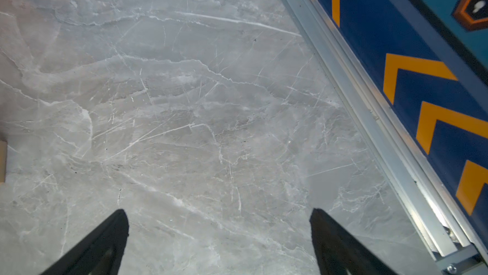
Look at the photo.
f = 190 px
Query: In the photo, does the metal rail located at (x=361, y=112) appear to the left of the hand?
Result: nope
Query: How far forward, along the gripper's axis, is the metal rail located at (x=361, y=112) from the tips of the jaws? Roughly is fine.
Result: 0.18 meters
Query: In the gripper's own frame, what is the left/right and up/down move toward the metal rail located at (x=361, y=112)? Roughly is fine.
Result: 0.22 meters right, then 0.04 meters down
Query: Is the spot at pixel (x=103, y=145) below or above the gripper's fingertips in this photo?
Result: above
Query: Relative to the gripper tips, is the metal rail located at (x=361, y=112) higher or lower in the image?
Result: higher
